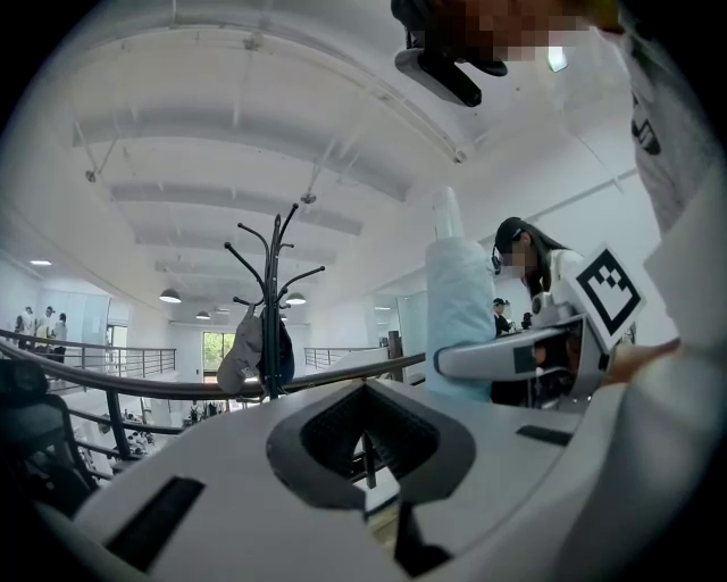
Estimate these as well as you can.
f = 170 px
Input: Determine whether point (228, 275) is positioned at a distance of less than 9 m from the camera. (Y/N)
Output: Y
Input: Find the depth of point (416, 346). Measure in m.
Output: 4.78 m
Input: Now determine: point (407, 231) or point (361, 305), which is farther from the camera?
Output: point (361, 305)
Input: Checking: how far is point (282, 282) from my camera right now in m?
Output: 5.52 m
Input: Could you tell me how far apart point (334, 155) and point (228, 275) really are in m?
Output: 4.34 m
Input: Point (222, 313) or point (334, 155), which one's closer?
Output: point (334, 155)
